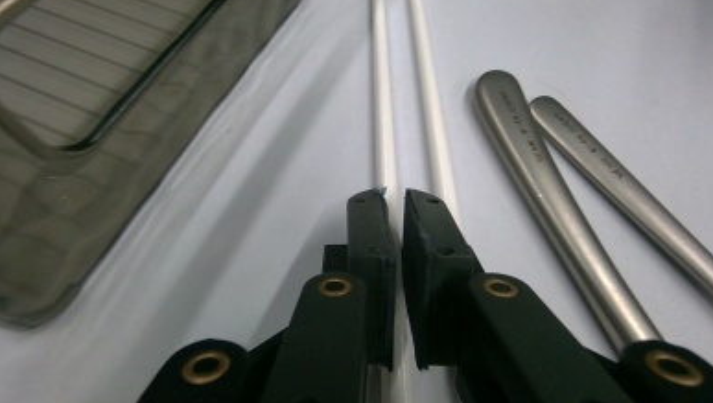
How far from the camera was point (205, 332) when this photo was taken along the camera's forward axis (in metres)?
0.102

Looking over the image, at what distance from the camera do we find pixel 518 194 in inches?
4.90

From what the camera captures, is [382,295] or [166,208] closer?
[382,295]

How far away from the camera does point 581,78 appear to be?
0.147 metres

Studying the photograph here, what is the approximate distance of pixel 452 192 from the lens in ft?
0.403

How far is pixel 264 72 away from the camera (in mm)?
141

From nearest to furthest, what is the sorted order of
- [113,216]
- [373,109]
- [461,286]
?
[461,286]
[113,216]
[373,109]

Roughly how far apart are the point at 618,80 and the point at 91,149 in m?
0.171

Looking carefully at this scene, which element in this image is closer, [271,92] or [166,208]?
[166,208]

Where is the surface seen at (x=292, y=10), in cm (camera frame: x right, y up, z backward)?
(-2.5, 7.4, -15.4)

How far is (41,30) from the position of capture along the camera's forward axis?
146 mm

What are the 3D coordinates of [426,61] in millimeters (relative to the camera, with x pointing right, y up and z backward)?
(26, 51, -146)

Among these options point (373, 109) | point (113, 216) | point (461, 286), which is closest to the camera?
point (461, 286)

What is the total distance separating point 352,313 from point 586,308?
80 millimetres

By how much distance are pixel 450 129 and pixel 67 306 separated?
4.80 inches

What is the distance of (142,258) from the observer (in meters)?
0.110

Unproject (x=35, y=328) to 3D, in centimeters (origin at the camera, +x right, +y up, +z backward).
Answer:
(-8.1, -3.2, -10.0)

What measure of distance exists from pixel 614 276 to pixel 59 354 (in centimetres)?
14.5

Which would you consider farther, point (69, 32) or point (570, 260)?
point (69, 32)

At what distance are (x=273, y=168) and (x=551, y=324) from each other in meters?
0.089

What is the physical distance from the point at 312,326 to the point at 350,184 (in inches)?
2.62

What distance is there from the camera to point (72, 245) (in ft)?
0.314

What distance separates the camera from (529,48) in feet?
0.501
